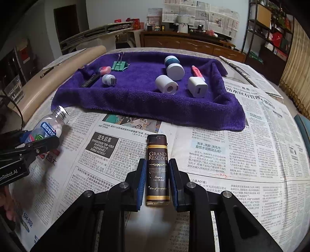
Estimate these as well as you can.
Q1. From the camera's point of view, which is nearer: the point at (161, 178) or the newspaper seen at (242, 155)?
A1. point at (161, 178)

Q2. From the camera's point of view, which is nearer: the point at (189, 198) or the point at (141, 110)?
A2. point at (189, 198)

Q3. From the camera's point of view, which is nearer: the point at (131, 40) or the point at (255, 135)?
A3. point at (255, 135)

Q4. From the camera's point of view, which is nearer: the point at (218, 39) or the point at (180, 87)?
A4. point at (180, 87)

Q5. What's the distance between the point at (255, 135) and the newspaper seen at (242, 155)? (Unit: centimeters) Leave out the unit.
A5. 5.9

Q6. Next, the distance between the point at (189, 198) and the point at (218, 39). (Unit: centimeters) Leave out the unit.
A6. 216.2

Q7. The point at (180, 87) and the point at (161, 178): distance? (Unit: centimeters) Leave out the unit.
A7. 17.3

